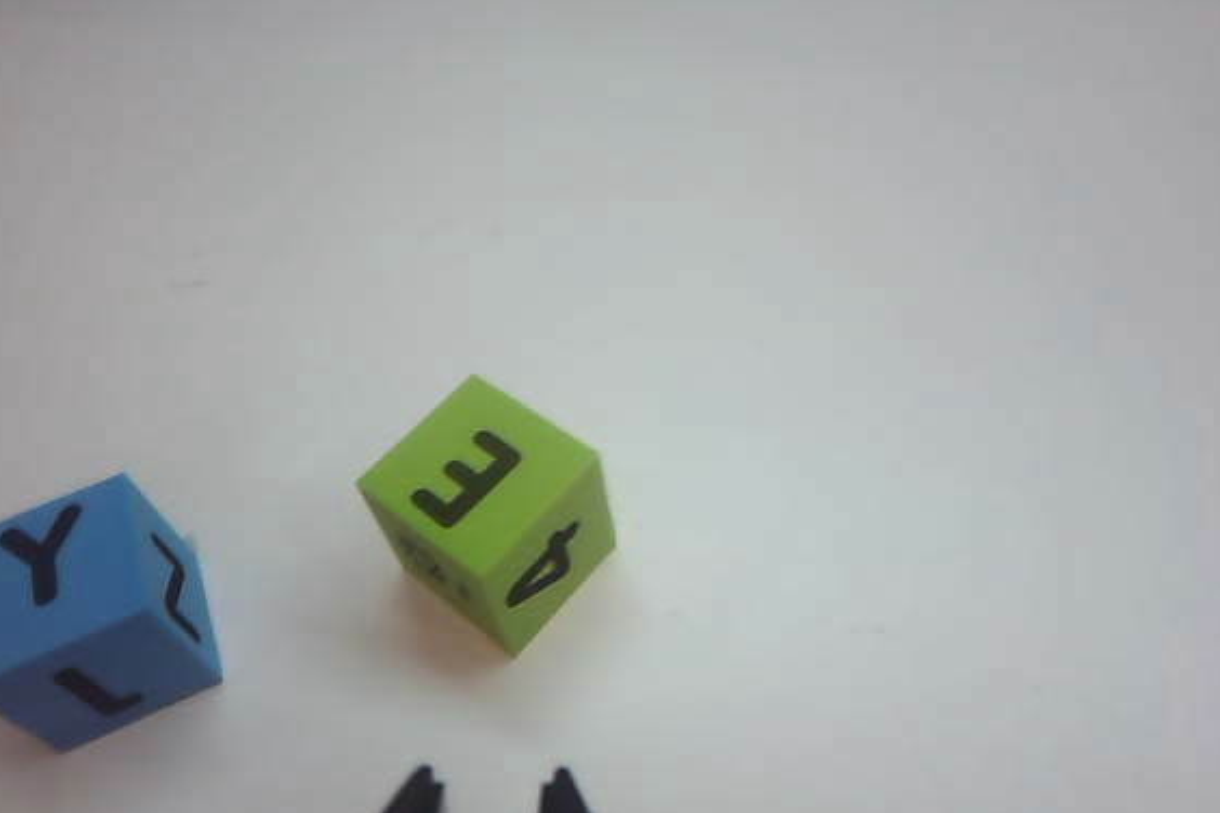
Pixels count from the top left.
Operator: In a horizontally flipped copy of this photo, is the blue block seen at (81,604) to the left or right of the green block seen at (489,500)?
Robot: right
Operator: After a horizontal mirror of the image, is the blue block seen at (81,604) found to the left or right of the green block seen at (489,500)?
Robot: right
